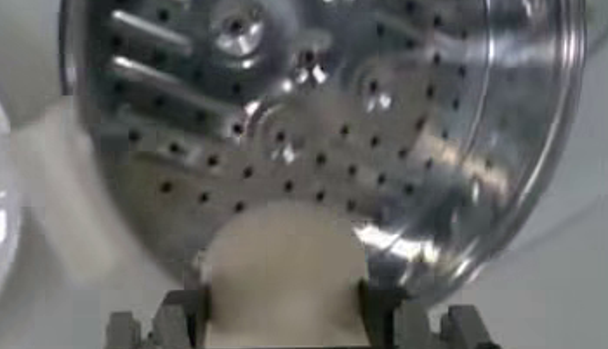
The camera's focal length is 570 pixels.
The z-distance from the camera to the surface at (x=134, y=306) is 19.4 in.
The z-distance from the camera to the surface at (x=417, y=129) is 16.0 in.
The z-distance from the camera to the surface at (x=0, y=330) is 17.7 in.
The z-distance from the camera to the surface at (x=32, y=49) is 16.7 in.
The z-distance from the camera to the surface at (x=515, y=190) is 14.4 in.
